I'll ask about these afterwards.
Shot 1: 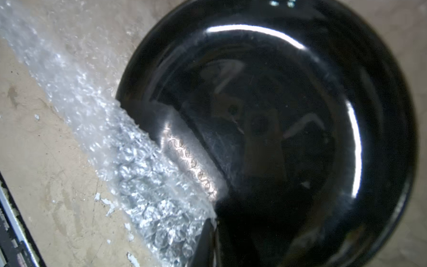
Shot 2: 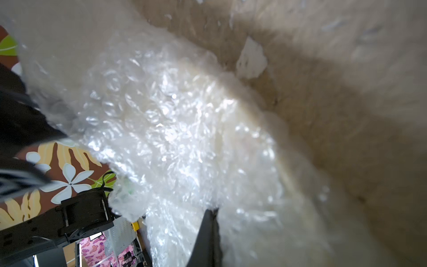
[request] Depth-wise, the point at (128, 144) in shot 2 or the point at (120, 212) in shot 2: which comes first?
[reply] the point at (128, 144) in shot 2
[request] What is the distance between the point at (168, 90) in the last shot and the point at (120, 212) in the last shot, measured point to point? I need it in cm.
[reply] 12.6 centimeters
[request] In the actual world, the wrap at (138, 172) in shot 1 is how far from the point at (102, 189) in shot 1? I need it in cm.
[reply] 4.5 centimeters
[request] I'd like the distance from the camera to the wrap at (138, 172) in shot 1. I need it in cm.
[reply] 11.6 centimeters
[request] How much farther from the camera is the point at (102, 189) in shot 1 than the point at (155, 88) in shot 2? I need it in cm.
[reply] 6.3 centimeters
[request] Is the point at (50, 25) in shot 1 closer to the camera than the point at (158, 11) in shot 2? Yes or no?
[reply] no
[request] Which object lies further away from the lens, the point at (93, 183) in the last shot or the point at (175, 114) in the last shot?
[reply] the point at (93, 183) in the last shot
